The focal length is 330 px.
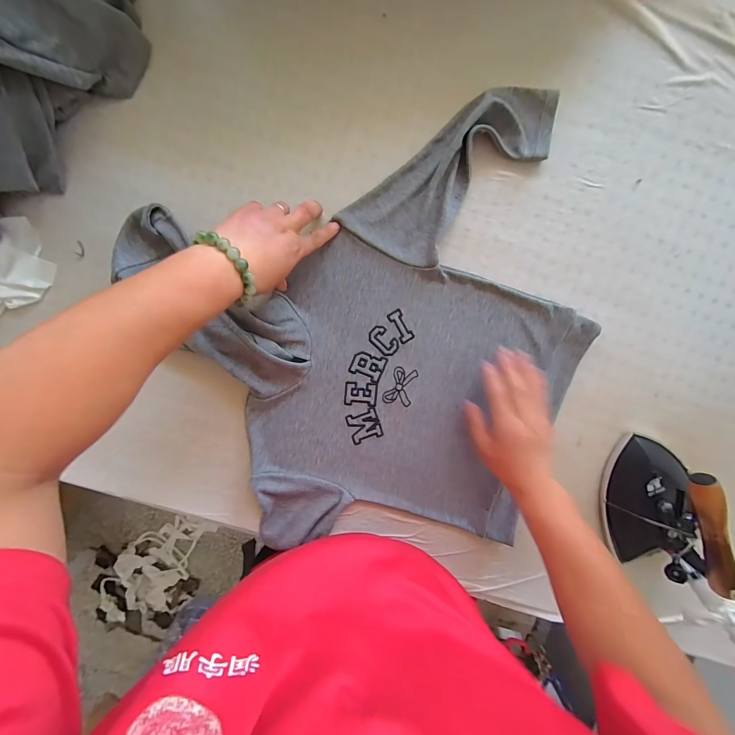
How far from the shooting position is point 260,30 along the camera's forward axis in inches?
16.17

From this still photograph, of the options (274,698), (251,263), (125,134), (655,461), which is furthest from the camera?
(655,461)

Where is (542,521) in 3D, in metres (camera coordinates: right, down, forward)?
(0.208, 0.183, 0.386)

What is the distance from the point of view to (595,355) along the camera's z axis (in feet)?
1.538

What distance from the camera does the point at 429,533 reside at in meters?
0.508

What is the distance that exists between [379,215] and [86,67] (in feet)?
1.228

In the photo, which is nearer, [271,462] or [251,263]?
[251,263]

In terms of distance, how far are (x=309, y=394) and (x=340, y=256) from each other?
19.5 centimetres

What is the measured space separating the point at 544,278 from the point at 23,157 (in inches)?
26.24

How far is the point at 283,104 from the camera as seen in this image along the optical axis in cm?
42.3

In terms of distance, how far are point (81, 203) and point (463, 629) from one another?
2.169 ft

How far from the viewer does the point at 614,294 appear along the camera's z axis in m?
0.463

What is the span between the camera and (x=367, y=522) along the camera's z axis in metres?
0.498

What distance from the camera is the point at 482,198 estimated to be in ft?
1.438

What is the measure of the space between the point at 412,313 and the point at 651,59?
1.410ft

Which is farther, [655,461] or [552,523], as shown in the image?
[655,461]

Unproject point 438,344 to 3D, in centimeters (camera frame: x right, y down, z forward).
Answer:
(10.1, -3.2, 46.2)

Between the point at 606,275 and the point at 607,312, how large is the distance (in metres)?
0.052

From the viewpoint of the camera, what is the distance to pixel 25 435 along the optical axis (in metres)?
0.187

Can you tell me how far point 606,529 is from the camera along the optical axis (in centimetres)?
49.7

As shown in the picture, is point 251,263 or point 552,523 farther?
point 552,523

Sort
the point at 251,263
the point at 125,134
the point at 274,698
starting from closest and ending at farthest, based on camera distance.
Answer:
the point at 274,698 → the point at 251,263 → the point at 125,134

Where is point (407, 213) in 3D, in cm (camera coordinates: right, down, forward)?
(5.3, -20.5, 43.5)
